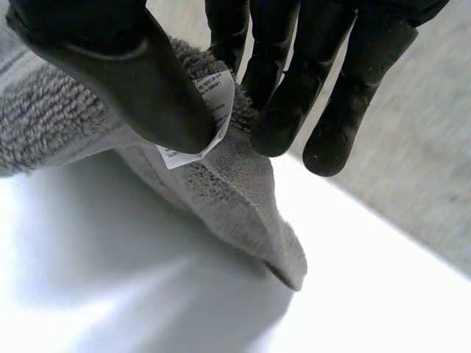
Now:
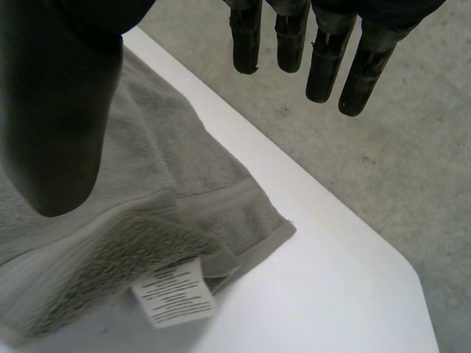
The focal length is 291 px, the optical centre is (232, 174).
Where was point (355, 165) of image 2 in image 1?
[441, 205]
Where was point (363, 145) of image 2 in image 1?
[449, 183]
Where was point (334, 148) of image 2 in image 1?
[412, 188]
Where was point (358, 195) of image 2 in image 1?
[451, 241]
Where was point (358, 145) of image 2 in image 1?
[442, 182]
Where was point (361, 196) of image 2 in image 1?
[455, 242]
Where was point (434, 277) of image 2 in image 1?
out of view
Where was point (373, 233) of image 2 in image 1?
out of view
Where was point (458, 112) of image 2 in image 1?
out of view
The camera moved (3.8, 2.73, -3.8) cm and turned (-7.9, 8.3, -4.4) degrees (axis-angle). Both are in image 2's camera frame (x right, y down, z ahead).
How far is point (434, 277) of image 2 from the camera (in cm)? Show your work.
Match in image 1: out of view, so can't triangulate
Depth: about 61.5 cm
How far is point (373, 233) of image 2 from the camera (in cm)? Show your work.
Match in image 1: out of view, so can't triangulate
Depth: about 62.3 cm
